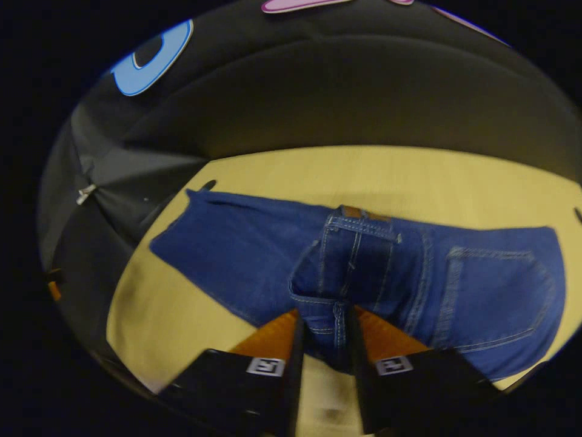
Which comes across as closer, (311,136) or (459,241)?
(459,241)

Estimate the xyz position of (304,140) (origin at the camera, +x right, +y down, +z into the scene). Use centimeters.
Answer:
(2.0, -16.8, 34.3)

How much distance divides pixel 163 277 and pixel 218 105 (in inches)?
14.78

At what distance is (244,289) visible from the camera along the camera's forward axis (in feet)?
0.69

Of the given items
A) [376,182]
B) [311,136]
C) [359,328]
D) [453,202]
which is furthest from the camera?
[311,136]

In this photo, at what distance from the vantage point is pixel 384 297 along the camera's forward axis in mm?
128

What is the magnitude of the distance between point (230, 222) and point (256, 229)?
0.200 ft

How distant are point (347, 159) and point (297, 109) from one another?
12.8 centimetres

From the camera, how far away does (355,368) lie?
57 millimetres

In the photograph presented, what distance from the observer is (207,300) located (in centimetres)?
22.5

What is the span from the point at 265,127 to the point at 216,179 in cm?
19.4

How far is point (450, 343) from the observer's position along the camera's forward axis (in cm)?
7.8

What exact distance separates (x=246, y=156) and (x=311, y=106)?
238 millimetres

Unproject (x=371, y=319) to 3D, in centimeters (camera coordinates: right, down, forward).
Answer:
(5.0, 7.5, 10.3)

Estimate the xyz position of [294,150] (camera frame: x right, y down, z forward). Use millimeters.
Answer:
(4, -155, 373)

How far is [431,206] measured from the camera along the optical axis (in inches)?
7.46

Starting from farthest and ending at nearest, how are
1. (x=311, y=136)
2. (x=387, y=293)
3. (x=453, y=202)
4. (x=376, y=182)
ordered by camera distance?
(x=311, y=136)
(x=376, y=182)
(x=453, y=202)
(x=387, y=293)

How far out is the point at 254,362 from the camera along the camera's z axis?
0.06m

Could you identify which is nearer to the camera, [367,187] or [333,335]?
[333,335]

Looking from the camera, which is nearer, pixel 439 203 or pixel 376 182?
pixel 439 203

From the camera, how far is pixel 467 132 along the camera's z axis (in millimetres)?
181

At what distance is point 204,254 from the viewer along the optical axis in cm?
27.4

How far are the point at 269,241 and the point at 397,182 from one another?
0.19 meters
